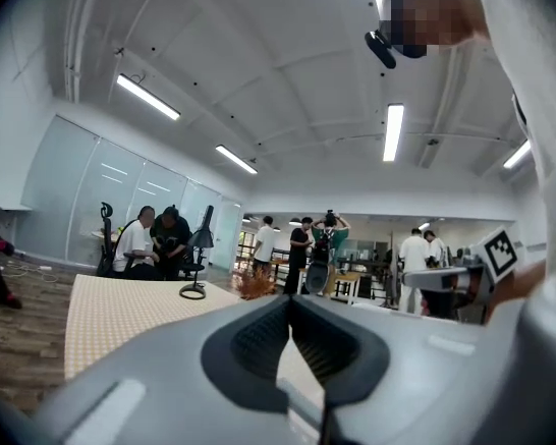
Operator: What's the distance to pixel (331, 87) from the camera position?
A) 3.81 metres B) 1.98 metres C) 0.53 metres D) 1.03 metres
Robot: B) 1.98 metres
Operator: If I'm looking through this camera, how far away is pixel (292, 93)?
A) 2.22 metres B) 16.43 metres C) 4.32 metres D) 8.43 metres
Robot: A) 2.22 metres
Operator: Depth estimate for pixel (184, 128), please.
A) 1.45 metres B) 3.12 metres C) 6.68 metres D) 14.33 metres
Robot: B) 3.12 metres
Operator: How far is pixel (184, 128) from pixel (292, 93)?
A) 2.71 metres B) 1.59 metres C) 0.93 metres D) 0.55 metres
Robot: A) 2.71 metres
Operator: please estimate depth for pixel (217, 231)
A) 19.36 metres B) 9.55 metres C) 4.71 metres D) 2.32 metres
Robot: C) 4.71 metres
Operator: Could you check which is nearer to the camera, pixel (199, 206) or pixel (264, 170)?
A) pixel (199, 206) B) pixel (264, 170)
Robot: A) pixel (199, 206)
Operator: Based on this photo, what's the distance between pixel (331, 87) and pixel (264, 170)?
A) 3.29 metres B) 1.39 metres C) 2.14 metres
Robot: A) 3.29 metres
